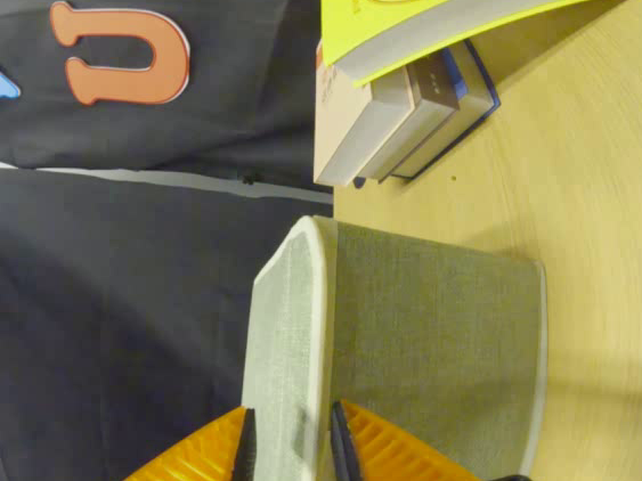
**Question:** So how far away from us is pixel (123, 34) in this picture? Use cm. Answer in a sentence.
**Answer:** The distance between the lens and pixel (123, 34) is 51.1 cm.

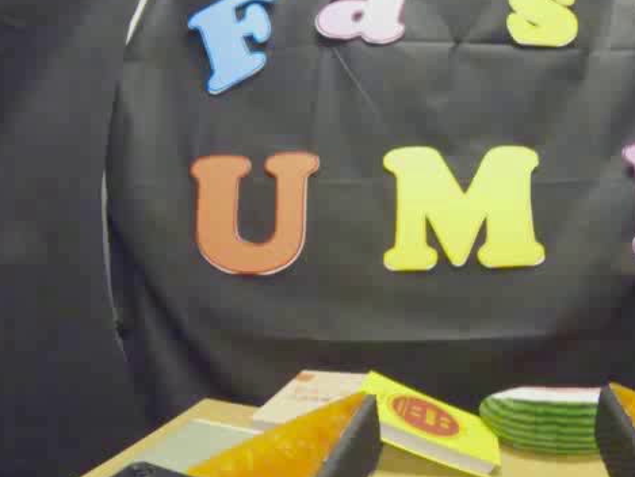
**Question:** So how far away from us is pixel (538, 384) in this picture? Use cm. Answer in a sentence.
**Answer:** The distance between the lens and pixel (538, 384) is 80.7 cm.

